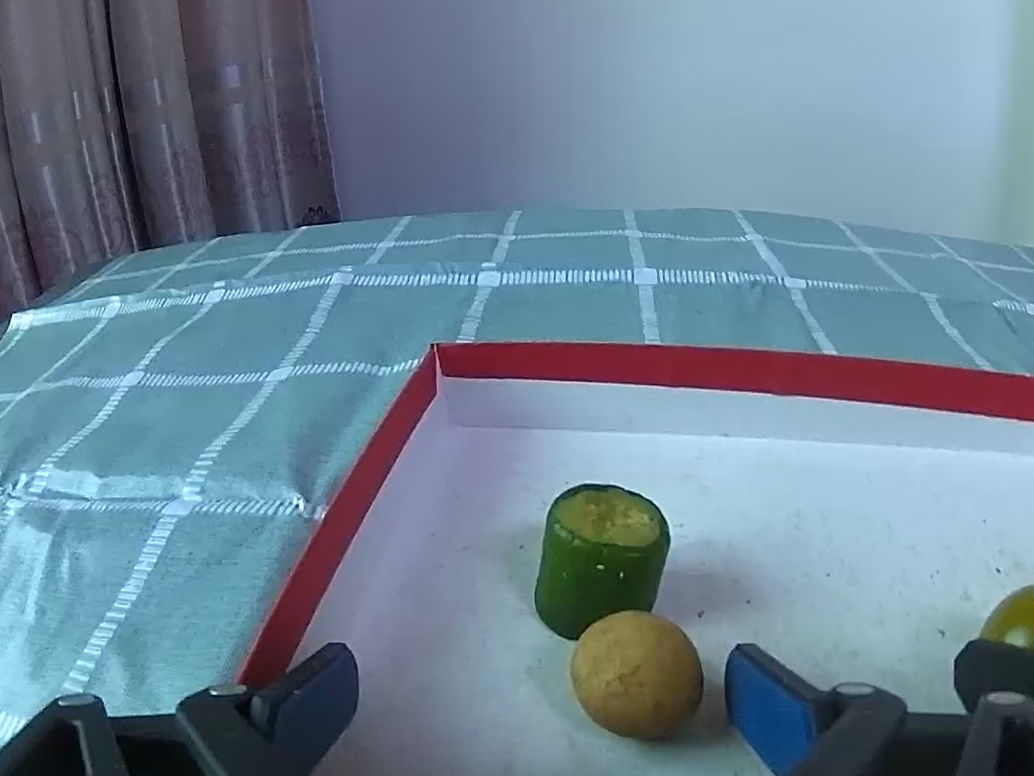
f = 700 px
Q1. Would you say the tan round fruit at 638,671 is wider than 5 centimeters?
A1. no

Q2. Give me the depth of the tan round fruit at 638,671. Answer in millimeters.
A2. 142 millimeters.

